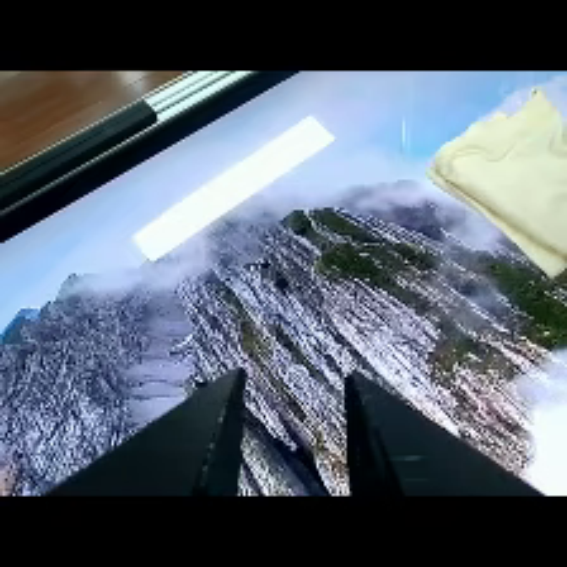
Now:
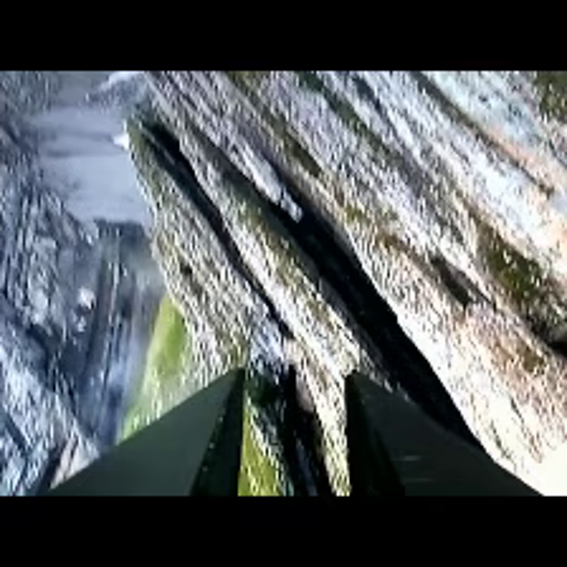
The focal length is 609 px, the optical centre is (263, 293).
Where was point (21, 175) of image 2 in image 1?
[113, 415]
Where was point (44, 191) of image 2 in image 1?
[129, 426]
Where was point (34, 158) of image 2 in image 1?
[124, 401]
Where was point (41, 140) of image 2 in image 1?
[131, 386]
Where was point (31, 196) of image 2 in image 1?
[119, 430]
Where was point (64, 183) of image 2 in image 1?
[147, 418]
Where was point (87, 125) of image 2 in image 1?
[167, 373]
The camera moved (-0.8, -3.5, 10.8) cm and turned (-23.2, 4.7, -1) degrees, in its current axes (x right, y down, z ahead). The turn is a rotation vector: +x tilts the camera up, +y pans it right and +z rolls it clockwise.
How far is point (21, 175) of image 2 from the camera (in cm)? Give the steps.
Match in image 1: (113, 415)
Lens distortion: small
With the camera's turn undone = (113, 415) rotated by (23.2, -4.7, 1) degrees = (58, 162)
Shift in x = 58 - 21 = 37 px
Pixels from centre = 58 - 263 = -205 px
Depth = (focal length * move right - pixels from centre * move ahead) / shift = (609 * (-0.8) - (-205) * 10.8) / 37 = (-487.2 - (-2214)) / 37 = 1726.8 / 37 = 46.7 cm
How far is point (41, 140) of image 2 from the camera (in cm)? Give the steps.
Match in image 1: (131, 386)
Lens distortion: small
With the camera's turn undone = (131, 386) rotated by (23.2, -4.7, 1) degrees = (74, 132)
Shift in x = 74 - 41 = 33 px
Pixels from centre = 74 - 263 = -189 px
Depth = (focal length * move right - pixels from centre * move ahead) / shift = (609 * (-0.8) - (-189) * 10.8) / 33 = (-487.2 - (-2041.2)) / 33 = 1554 / 33 = 47.1 cm
